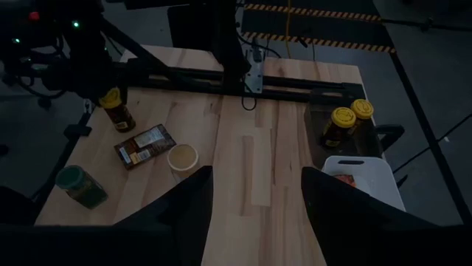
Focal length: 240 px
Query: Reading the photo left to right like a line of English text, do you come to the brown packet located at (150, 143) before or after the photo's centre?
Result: Before
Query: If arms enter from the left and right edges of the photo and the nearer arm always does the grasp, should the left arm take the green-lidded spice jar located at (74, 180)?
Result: Yes
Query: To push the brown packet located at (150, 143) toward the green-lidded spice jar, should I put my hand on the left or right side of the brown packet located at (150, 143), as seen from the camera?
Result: Right
